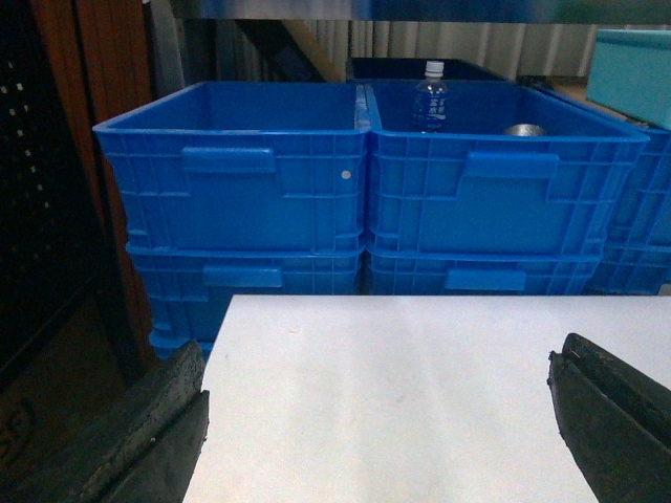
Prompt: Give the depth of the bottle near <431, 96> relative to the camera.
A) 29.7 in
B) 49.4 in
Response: A

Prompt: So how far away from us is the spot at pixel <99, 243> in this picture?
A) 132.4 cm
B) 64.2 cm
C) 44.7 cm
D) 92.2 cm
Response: D

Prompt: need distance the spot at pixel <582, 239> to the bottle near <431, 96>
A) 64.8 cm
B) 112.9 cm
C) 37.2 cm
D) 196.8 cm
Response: C

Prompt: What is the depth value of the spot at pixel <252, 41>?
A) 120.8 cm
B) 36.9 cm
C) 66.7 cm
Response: A

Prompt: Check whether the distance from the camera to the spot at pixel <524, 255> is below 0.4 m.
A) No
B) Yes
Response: A

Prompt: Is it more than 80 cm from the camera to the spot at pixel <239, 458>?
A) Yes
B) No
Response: B

